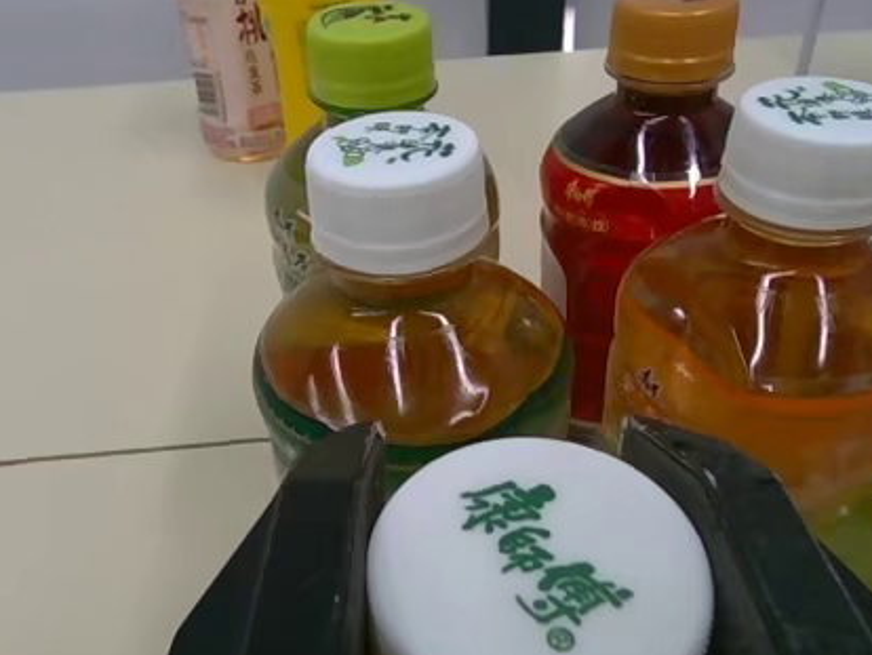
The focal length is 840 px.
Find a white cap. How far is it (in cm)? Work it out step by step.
Position in the image: (542, 582)
Endpoints: (373, 630), (708, 630)
Size in the image = 708 - 373 = 335 px
Physical size ~ 2.8 cm
Distance = focal length * physical size / size in the image = 840 * 2.8 / 335 = 7.0 cm
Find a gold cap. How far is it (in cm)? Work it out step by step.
Position in the image: (672, 28)
Endpoints: (612, 25), (734, 36)
Size in the image = sqrt((734 - 612)**2 + (36 - 25)**2) = 122 px
Physical size ~ 2.9 cm
Distance = focal length * physical size / size in the image = 840 * 2.9 / 122 = 20.0 cm
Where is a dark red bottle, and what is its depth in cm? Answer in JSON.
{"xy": [630, 167], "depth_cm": 21.4}
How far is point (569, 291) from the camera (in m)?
0.249
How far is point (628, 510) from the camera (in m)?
0.078
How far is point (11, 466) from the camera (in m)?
0.309
